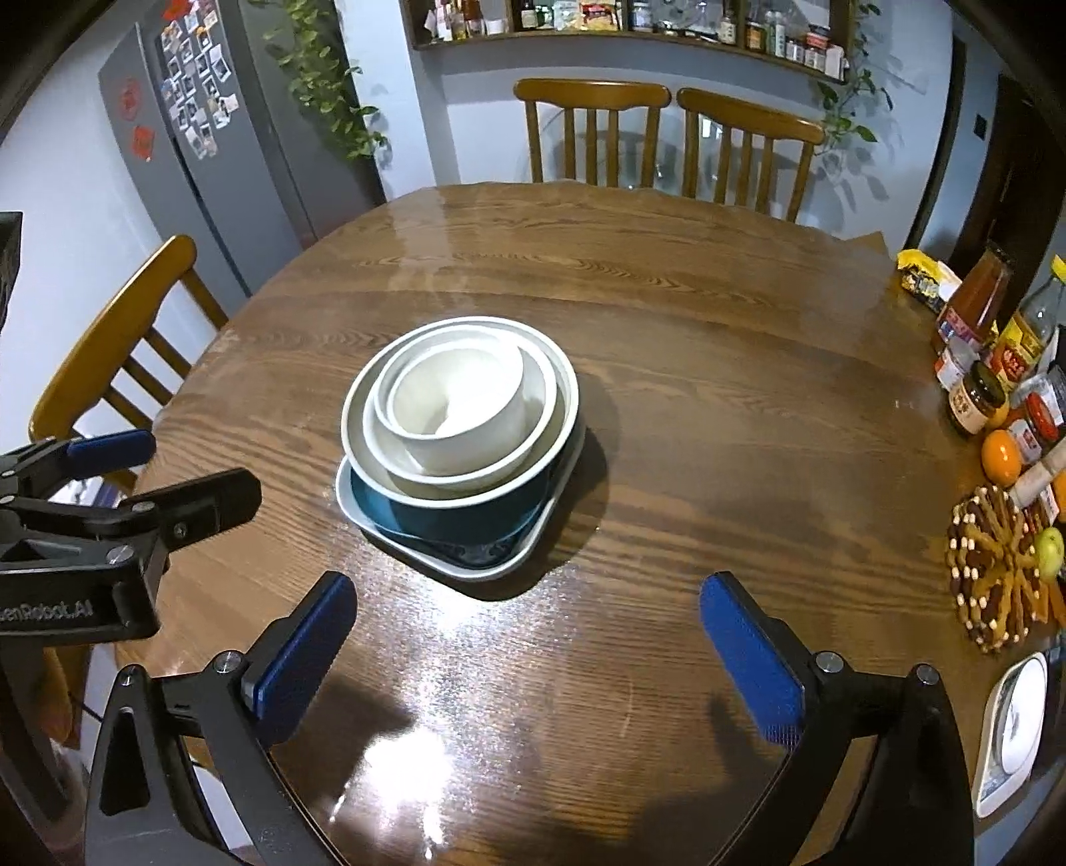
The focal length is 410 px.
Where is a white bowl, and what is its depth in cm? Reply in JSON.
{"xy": [412, 494], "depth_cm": 20.6}
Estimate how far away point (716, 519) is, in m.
0.25
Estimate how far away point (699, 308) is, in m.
0.36
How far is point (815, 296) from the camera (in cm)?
36.9
